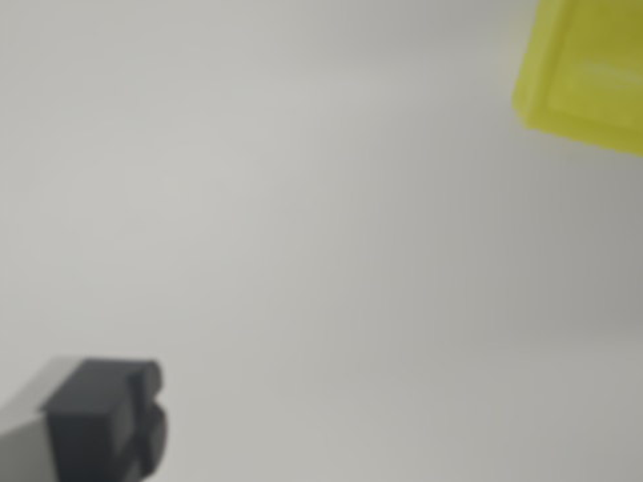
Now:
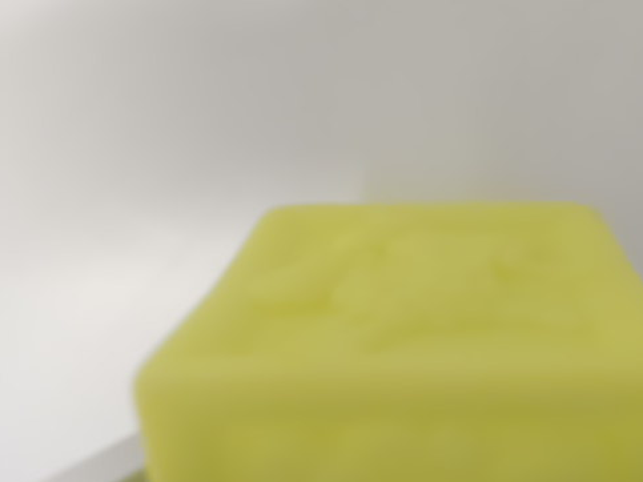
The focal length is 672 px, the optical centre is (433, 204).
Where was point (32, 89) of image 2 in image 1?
out of view
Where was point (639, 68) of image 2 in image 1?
out of view
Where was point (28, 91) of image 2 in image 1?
out of view
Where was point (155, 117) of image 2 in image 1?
out of view
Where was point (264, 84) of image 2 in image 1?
out of view
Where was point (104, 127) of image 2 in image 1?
out of view
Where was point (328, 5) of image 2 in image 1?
out of view
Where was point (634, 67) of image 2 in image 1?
out of view
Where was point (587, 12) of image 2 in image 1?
out of view
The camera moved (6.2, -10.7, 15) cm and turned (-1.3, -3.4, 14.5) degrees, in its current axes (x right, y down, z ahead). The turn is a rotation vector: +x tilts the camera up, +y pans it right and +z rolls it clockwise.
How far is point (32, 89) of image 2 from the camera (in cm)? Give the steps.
Match in image 1: out of view, so can't triangulate
Estimated depth ≈ 12.5 cm
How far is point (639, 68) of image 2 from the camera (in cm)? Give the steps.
Match in image 1: out of view, so can't triangulate
Estimated depth ≈ 12.6 cm
